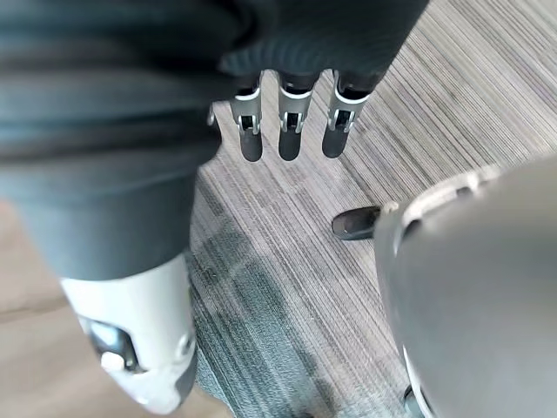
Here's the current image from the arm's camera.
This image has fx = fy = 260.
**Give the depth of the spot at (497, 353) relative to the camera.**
9.6 cm

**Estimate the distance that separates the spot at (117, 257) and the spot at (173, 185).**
1.8 cm

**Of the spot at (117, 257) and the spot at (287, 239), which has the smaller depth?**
The spot at (117, 257)

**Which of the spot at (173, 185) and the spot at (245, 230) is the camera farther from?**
The spot at (245, 230)

